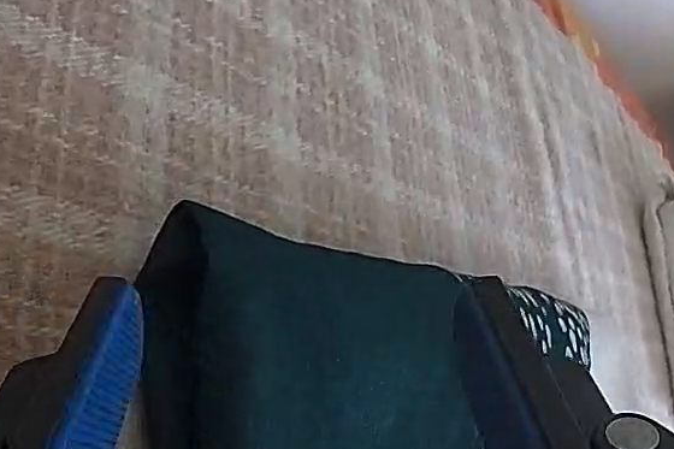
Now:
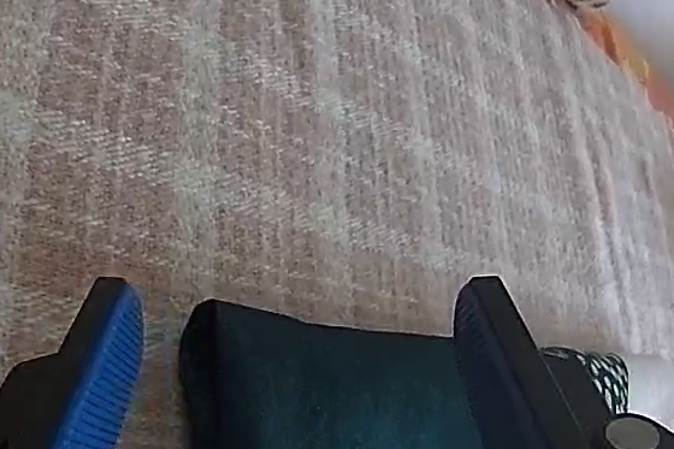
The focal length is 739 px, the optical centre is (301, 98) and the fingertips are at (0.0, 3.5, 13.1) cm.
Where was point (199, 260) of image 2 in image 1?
[149, 163]
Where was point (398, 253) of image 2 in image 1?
[350, 181]
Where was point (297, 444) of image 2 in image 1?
[271, 365]
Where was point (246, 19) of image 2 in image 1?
out of view
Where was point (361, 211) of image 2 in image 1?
[312, 136]
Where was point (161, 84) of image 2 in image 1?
out of view
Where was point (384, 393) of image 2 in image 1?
[357, 319]
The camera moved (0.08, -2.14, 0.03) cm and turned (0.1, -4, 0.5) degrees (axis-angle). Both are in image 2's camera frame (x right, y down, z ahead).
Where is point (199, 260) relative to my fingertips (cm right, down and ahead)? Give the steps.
Same point in image 1: (149, 163)
Lens distortion: small
Corrected for the turn = (149, 163) rotated by (-0.1, 4, -0.5) degrees = (203, 165)
Parallax in y = 165 − 260 = -95 px
Pixels from centre = 165 − 98 = 67 px
Depth = (focal length × move down − pixels from centre × move ahead) ÷ parallax = (739 × (-2.14) − 67 × 0.03) ÷ (-95) = (-1581.46 − 2.01) ÷ (-95) = -1583.47 ÷ (-95) = 16.7 cm
Right of the camera = (x − centre x) × depth ÷ focal length = (199 − 301) × 16.7 ÷ 739 = -2.3 cm
Down from the camera = (y − centre y) × depth ÷ focal length = (260 − 98) × 16.7 ÷ 739 = 3.7 cm
Offset = (right, down, depth) − fingertips = (-2.3, 3.7, 16.7) − (0.0, 3.5, 13.1) = (-2.3, 0.2, 3.6) cm
Would closing now pinch that exact spot? no
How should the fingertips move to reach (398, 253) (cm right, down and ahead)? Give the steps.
Same point in image 1: (350, 181)
Lens distortion: small
Corrected for the turn = (350, 181) rotated by (-0.1, 4, -0.5) degrees = (403, 182)
Parallax in y = 182 − 253 = -71 px
Pixels from centre = 182 − 98 = 84 px
Depth = (focal length × move down − pixels from centre × move ahead) ÷ parallax = (739 × (-2.14) − 84 × 0.03) ÷ (-71) = (-1581.46 − 2.52) ÷ (-71) = -1583.98 ÷ (-71) = 22.3 cm
Right of the camera = (x − centre x) × depth ÷ focal length = (398 − 301) × 22.3 ÷ 739 = 2.9 cm
Down from the camera = (y − centre y) × depth ÷ focal length = (253 − 98) × 22.3 ÷ 739 = 4.7 cm
Offset = (right, down, depth) − fingertips = (2.9, 4.7, 22.3) − (0.0, 3.5, 13.1) = (2.9, 1.2, 9.2) cm
Would closing now pinch that exact spot? no
